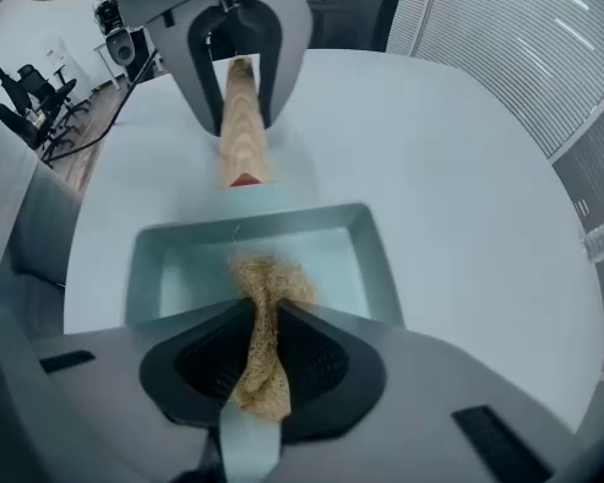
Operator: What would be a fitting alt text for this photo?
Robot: Two grippers hold objects near a pale tray on a white table in an office-like room.
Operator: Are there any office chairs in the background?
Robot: Yes, there are dark office chairs in the background at the upper left.
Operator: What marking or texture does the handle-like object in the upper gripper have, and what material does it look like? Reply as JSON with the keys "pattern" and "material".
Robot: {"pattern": "wood grain", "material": "wood"}
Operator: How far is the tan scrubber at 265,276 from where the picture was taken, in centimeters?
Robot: 11.3 cm.
